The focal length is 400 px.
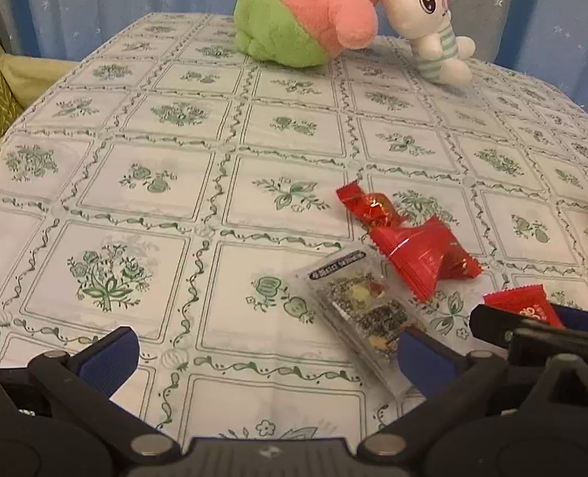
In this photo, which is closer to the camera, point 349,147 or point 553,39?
point 349,147

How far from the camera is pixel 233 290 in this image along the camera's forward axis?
0.211 meters

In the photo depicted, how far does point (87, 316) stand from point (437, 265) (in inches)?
7.33

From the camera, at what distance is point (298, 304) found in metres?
0.211

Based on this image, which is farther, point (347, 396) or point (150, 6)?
point (150, 6)

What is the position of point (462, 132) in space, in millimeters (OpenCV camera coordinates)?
(174, -108, 375)

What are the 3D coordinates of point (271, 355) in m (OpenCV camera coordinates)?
(-0.011, 0.056, 0.188)

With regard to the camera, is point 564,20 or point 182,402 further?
point 564,20

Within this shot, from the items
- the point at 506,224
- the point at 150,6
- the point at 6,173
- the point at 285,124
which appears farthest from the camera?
the point at 150,6

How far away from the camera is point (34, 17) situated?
0.839m

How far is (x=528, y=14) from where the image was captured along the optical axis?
59.9cm

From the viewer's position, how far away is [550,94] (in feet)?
1.874

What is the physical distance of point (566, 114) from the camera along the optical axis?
512 mm

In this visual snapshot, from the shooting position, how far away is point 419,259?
209mm

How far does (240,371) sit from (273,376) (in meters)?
0.016

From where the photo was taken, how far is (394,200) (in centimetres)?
28.5

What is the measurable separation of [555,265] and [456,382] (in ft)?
0.808

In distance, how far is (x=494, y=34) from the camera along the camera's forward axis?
1.907ft

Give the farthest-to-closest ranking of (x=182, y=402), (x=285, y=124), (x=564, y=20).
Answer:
(x=564, y=20) > (x=285, y=124) > (x=182, y=402)

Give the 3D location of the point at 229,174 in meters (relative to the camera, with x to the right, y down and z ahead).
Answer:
(-0.045, -0.045, 0.277)

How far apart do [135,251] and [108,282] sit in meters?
0.027

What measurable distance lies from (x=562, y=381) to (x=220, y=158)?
26.1 centimetres

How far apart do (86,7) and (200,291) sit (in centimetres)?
99.4
